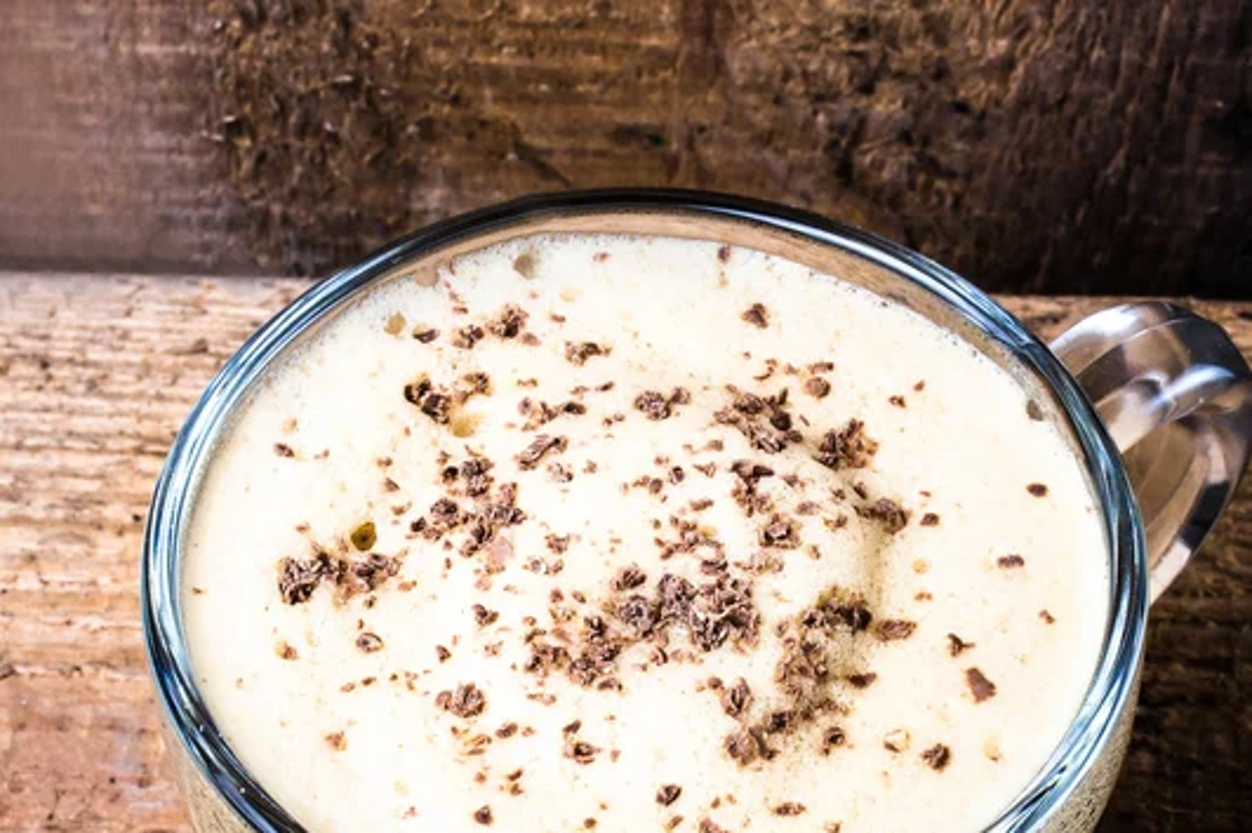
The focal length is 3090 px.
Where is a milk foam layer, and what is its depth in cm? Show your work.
Pixel: (643, 589)
Edge pixels: (184, 575), (1102, 603)
Span in pixels = sqrt((1102 - 184)^2 + (603 - 575)^2) = 918 px
Real span ≈ 8.8 cm
Depth = focal length * real span / span in pixels = 3090 * 8.8 / 918 = 29.6 cm
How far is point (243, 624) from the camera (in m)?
0.294
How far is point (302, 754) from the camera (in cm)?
28.5
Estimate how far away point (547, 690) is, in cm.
28.5
